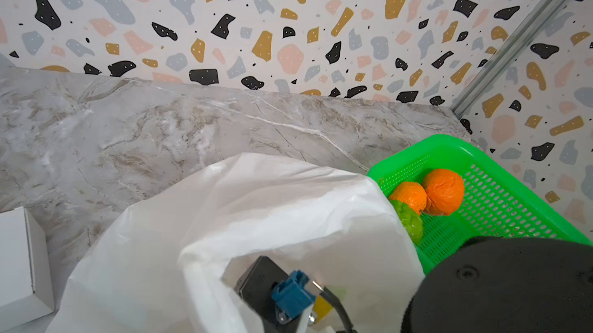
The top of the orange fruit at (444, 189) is 2.9in above the counter.
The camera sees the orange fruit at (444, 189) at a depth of 16.4in.
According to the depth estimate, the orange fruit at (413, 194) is 15.9in from the camera.
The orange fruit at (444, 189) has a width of 2.2in.
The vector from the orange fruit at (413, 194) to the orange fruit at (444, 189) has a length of 2.2in.
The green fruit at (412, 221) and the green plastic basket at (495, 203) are 7.4in apart.
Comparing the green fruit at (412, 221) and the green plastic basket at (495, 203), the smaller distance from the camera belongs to the green fruit.
